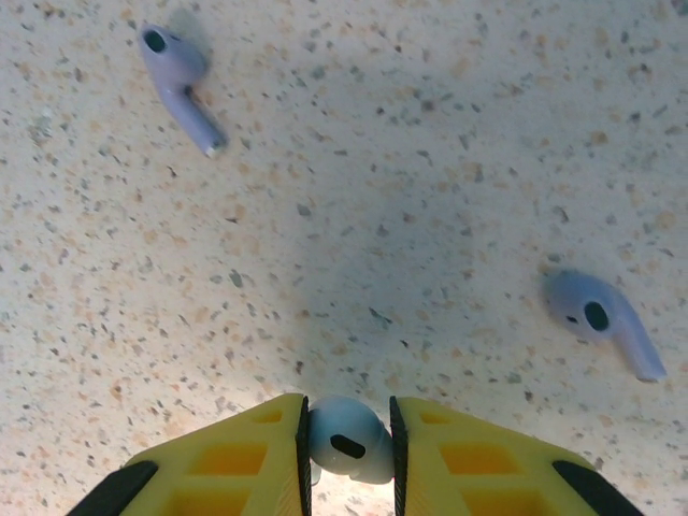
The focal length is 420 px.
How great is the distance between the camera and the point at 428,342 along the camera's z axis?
109 millimetres

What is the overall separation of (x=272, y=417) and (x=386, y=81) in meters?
0.082

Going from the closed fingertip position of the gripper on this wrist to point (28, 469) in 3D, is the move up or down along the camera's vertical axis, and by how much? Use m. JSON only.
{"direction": "down", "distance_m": 0.031}

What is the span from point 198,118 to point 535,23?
8.6cm

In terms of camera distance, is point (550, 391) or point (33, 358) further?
point (33, 358)

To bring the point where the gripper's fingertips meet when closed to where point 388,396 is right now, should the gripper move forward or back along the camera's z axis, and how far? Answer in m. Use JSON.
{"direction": "forward", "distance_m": 0.019}

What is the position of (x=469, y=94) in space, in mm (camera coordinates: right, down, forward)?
(30, -41, 102)

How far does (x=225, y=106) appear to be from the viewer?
0.112 meters

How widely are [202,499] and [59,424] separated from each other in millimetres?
101

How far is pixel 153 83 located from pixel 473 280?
0.330 feet

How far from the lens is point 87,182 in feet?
0.393

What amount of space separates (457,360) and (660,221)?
58 millimetres

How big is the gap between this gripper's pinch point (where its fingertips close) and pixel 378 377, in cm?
2.0

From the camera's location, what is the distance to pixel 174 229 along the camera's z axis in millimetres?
117

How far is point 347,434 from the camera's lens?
0.268 ft

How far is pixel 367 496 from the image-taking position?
11.5cm

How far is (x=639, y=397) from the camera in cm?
10.2

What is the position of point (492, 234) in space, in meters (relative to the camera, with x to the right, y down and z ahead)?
(0.036, -0.007, 0.104)

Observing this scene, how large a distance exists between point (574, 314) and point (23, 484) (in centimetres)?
16.8

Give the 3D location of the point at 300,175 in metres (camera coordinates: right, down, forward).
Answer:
(-0.012, -0.023, 0.110)

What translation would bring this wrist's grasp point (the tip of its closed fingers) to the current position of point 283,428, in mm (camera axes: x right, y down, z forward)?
(-12, -5, -19)

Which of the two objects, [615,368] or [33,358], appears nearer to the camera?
[615,368]

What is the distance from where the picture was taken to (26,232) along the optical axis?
124mm

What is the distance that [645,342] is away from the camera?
9.6cm
